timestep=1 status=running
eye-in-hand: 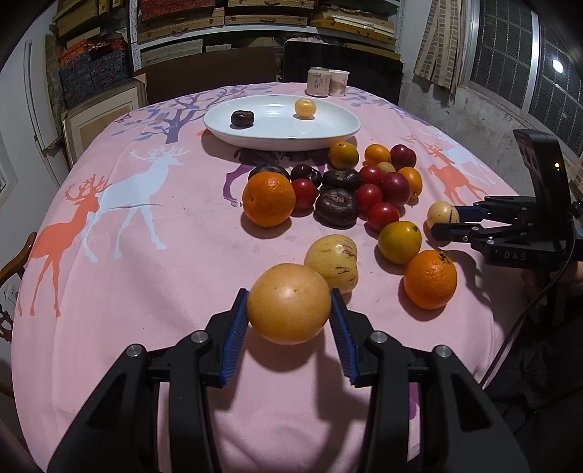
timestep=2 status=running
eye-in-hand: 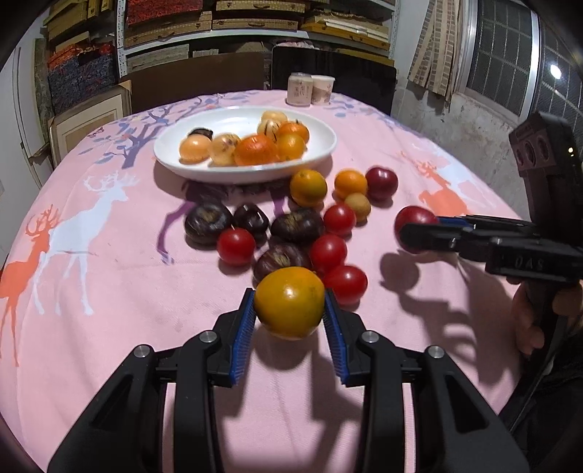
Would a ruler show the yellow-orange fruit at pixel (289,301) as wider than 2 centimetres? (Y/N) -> Y
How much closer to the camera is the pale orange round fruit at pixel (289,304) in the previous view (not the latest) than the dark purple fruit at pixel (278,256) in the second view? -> 6.1 centimetres
